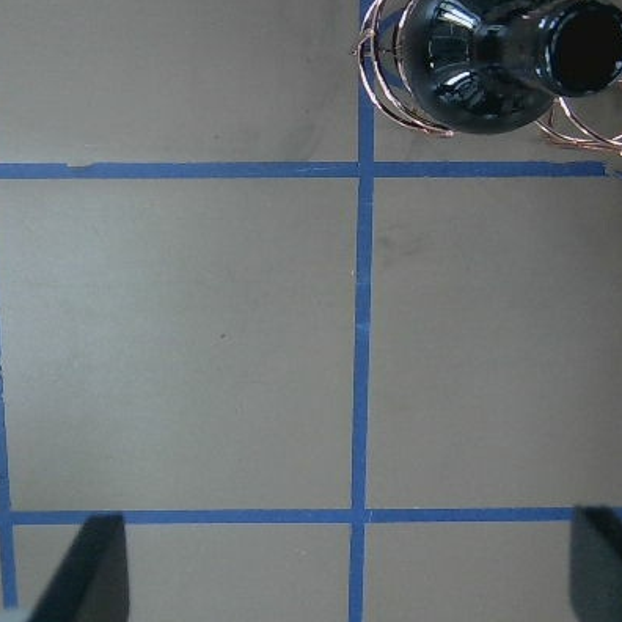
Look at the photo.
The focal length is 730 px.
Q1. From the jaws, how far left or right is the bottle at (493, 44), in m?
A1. right by 0.060

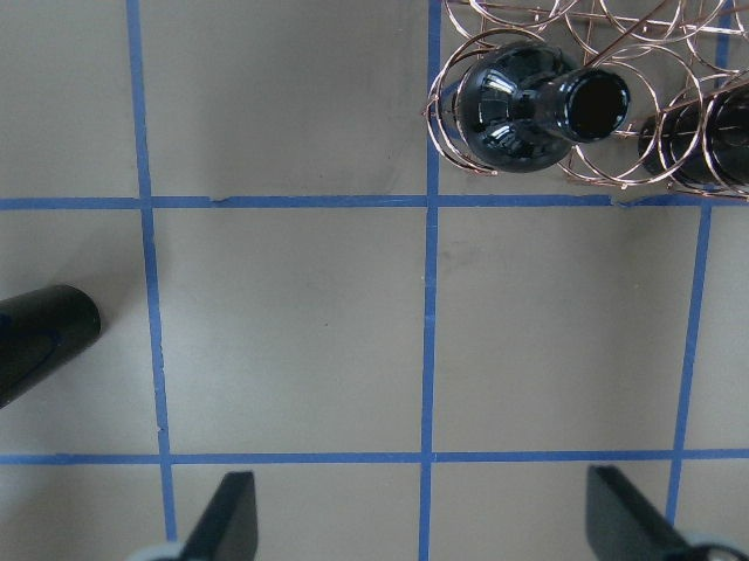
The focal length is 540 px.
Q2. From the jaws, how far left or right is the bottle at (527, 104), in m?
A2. right by 0.060

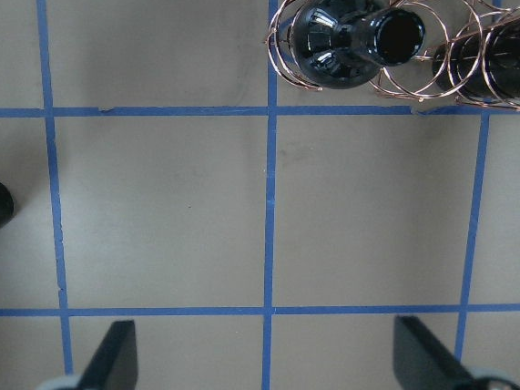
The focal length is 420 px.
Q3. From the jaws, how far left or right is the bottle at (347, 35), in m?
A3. right by 0.058

